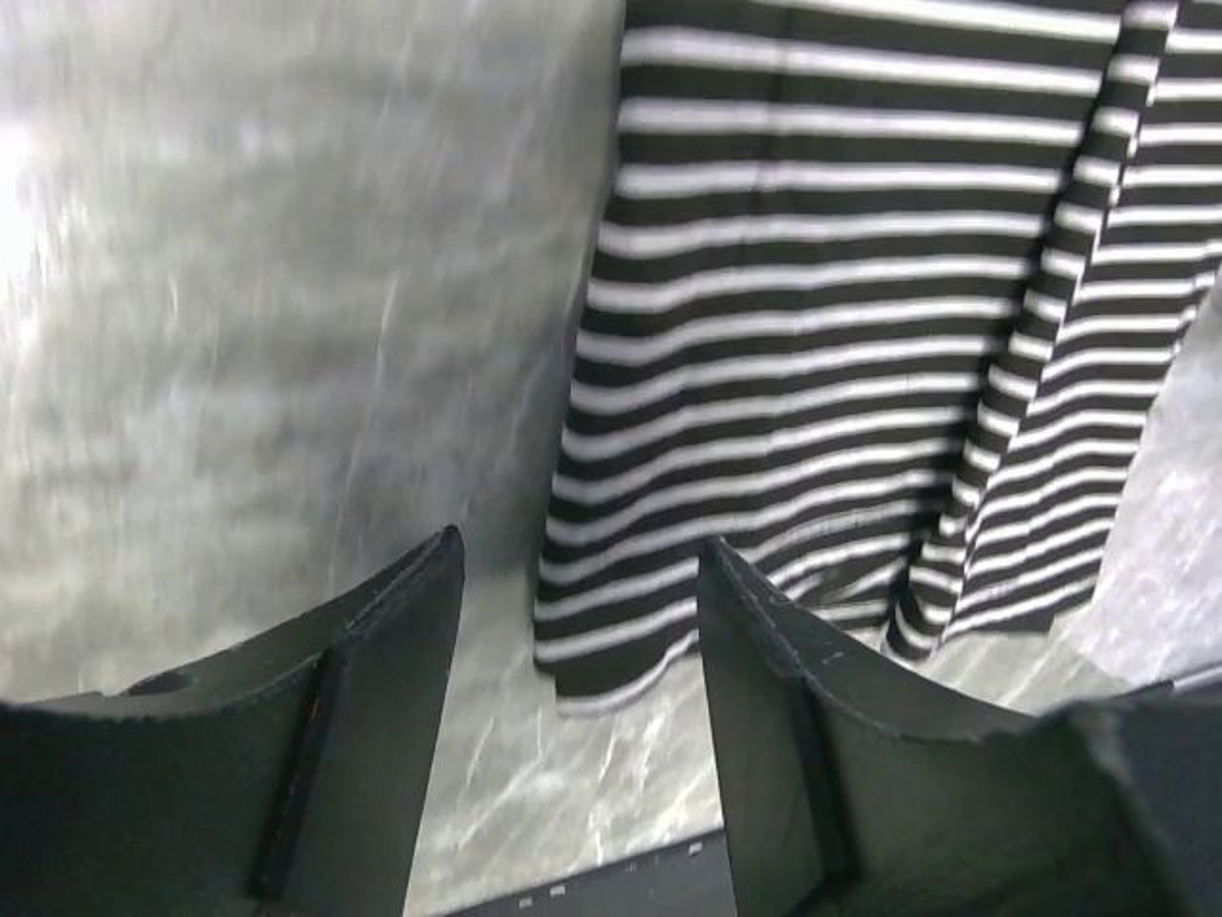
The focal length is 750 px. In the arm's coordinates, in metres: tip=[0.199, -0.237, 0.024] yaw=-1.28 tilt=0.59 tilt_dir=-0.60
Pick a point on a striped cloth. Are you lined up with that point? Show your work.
Striped cloth: at (909, 234)
Going straight down, the gripper lands at: (555, 522)
Error right in the image: about 0.088 m
Error up in the image: about 0.052 m
Image right, in the arm's axes = (cos(yaw), sin(yaw)) = (cos(-1.28), sin(-1.28)) = (0.287, -0.958)
Image up, in the arm's axes = (-sin(yaw), cos(yaw)) = (0.958, 0.287)
Move = error right * image right + error up * image up = 0.088 * (0.287, -0.958) + 0.052 * (0.958, 0.287) = (0.075, -0.069) m
Goal = tip + move = (0.199, -0.237) + (0.075, -0.069) = (0.274, -0.306) m
Length of the move = sqrt(0.075^2 + (-0.069)^2) = 0.102 m
Lined up (within 0.02 m)? 0.102 >= 0.02, so no
